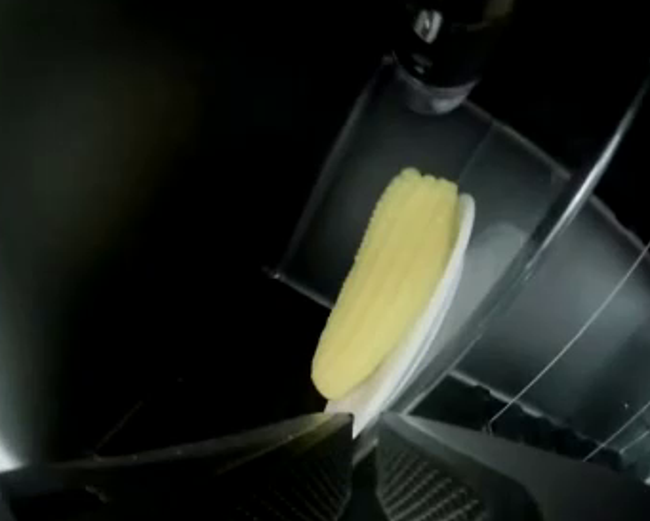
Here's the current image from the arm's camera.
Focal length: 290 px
line length point (584,254) to the corn seen at (397,277): 0.287 meters.
point (399,287) camera distance: 0.134 meters.
